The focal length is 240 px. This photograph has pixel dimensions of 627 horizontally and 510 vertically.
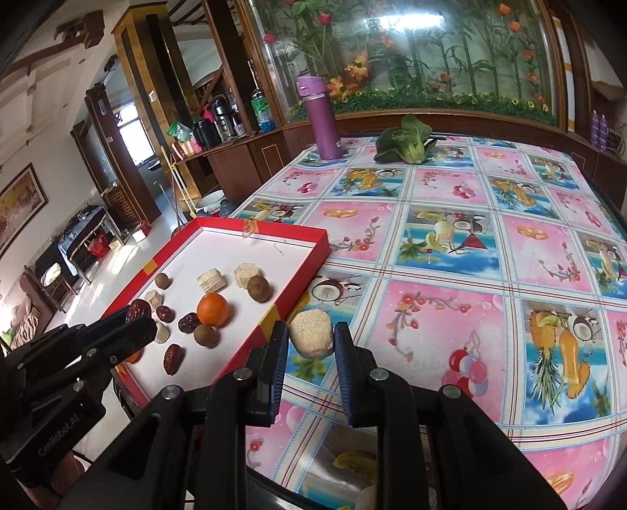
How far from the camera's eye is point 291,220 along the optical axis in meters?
0.38

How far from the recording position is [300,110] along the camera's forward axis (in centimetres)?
130.0

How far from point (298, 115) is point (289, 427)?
5.245 ft

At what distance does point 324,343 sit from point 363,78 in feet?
4.66

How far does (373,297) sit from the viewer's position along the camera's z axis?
0.746 feet

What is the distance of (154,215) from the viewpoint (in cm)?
308.5

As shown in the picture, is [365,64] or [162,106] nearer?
[365,64]

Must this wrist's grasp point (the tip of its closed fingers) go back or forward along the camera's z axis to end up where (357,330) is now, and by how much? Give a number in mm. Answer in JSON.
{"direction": "forward", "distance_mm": 75}

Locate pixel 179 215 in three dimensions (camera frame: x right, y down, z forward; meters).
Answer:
(-1.349, -0.508, 2.193)

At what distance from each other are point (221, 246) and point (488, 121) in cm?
135.7

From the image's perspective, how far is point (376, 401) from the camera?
0.226 feet

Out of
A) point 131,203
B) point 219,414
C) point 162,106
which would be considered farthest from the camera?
point 131,203

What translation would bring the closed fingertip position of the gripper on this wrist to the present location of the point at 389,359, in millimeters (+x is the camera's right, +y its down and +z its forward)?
(62, 39, 46)

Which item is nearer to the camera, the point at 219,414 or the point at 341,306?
the point at 219,414

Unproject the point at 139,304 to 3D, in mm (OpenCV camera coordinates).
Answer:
(-112, 26, 128)

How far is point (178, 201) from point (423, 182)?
232.3cm

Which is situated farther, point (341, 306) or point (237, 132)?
point (237, 132)

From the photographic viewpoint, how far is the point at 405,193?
1.169 ft

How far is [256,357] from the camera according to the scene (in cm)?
9.0

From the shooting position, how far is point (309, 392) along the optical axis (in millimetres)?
169

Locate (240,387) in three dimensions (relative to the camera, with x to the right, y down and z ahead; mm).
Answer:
(-23, 40, 71)

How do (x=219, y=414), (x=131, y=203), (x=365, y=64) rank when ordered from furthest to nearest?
(x=131, y=203), (x=365, y=64), (x=219, y=414)

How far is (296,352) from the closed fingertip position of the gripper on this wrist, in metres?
0.08

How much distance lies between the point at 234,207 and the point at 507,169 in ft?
5.41

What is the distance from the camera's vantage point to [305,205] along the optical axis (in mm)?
405

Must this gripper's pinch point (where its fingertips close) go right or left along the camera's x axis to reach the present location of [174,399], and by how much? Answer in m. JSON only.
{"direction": "left", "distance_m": 0.046}

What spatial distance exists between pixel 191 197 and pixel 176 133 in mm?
672
